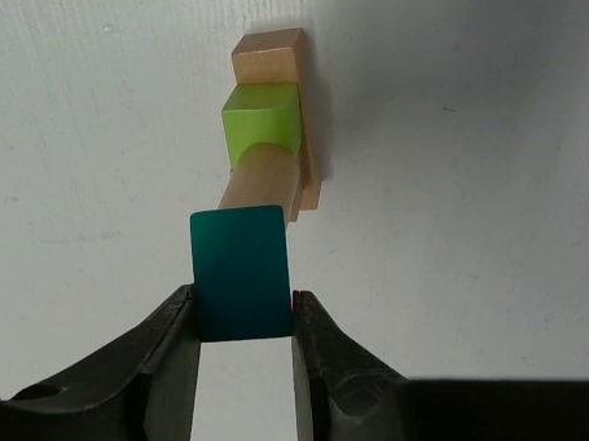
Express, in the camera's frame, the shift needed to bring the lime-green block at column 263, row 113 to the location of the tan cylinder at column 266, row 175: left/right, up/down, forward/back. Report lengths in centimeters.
right by 0.1 cm, down by 2.4 cm, back by 1.0 cm
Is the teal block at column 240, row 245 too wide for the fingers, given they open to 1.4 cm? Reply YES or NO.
YES
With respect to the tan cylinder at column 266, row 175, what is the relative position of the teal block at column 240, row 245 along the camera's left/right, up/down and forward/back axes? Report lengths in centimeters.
left by 0.7 cm, down by 2.4 cm, back by 3.1 cm
